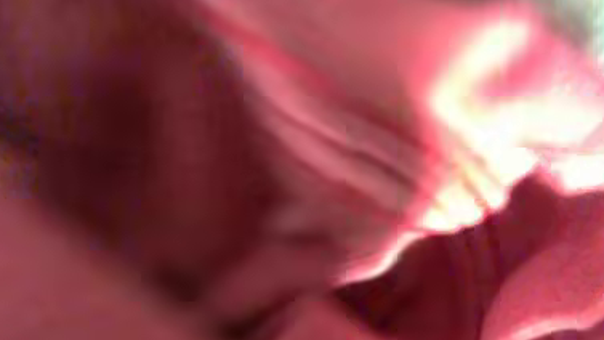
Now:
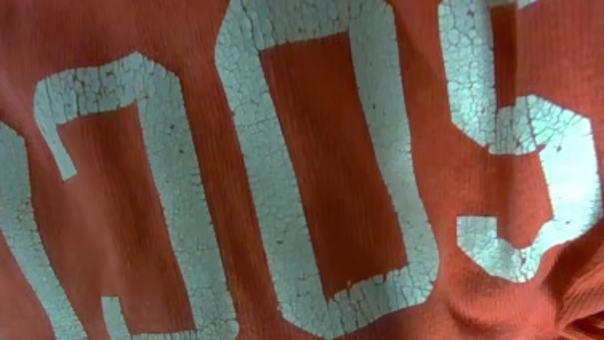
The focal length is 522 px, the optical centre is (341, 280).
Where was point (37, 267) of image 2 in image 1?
out of view
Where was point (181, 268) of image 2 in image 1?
out of view
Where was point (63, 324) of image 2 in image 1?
out of view
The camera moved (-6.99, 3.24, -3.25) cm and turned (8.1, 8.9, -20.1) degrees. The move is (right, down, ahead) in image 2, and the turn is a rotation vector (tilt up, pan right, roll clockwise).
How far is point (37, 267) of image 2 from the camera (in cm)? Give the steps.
Same point in image 1: out of view, so can't triangulate
Depth ~ 9.6 cm
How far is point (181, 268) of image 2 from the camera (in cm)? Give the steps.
Same point in image 1: out of view, so can't triangulate
Depth ~ 8.9 cm
